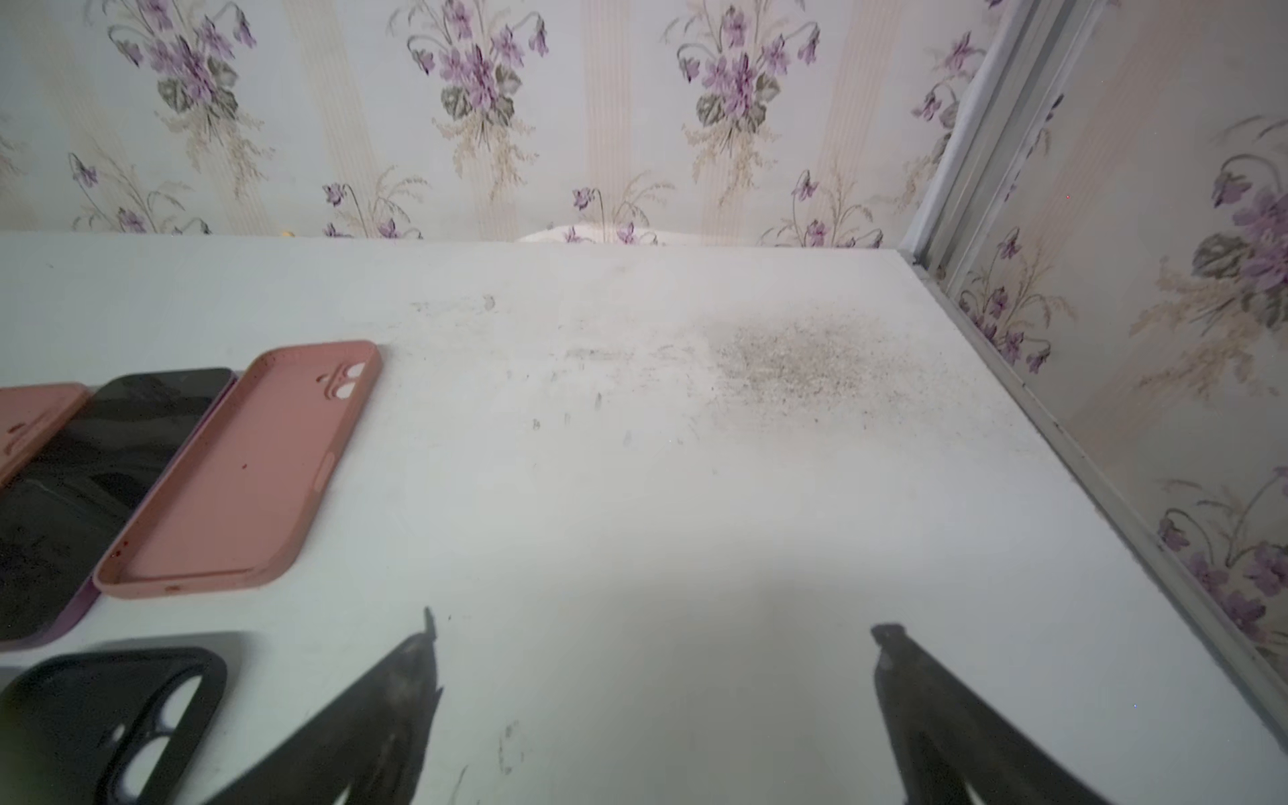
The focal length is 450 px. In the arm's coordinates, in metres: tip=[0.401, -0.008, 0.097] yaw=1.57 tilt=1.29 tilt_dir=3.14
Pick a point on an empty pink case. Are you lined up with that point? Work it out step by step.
Empty pink case: pixel (243, 482)
Going straight down, the gripper lands at: (644, 761)
Error right in the image ≈ -0.207 m
Error up in the image ≈ 0.104 m
Image right, in the arm's axes = (cos(yaw), sin(yaw)) = (cos(1.57), sin(1.57)) = (0.001, 1.000)
Image up, in the arm's axes = (-sin(yaw), cos(yaw)) = (-1.000, 0.001)
Move = error right × image right + error up × image up = -0.207 × (0.001, 1.000) + 0.104 × (-1.000, 0.001) = (-0.104, -0.207) m
Goal = tip + move = (0.401, -0.008) + (-0.104, -0.207) = (0.297, -0.215) m
Length of the move = √((-0.104)² + (-0.207)²) = 0.232 m
Lined up (within 0.02 m)? 0.232 ≥ 0.02, so no
